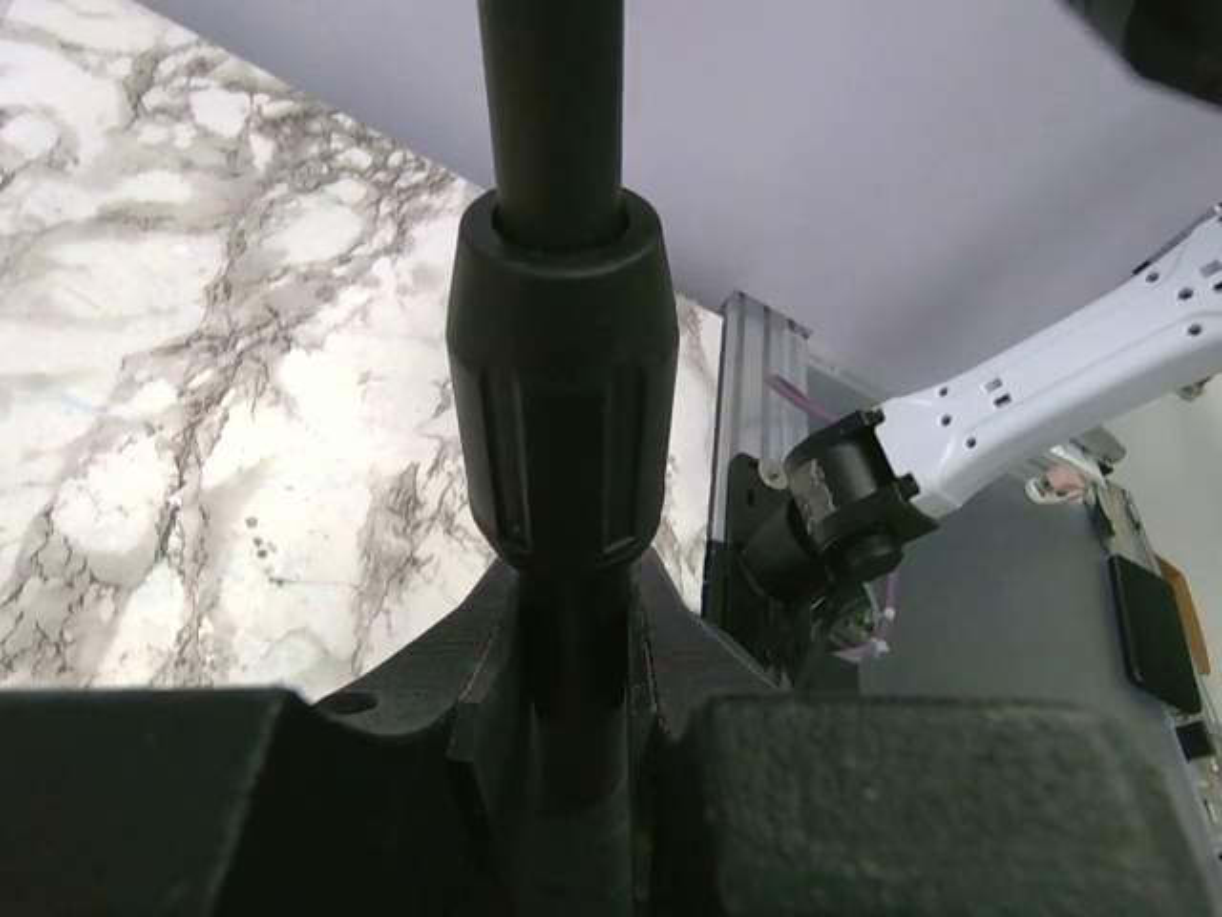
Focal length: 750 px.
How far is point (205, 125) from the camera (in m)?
0.526
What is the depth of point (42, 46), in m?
0.496
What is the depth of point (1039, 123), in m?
0.572
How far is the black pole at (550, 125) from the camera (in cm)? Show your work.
Real size ≈ 1.1 cm
Endpoints: (491, 125), (619, 125)
Apparent size = 619 − 491 = 128 px
Distance = focal length × real size ÷ apparent size = 750 × 1.1 ÷ 128 = 6.4 cm
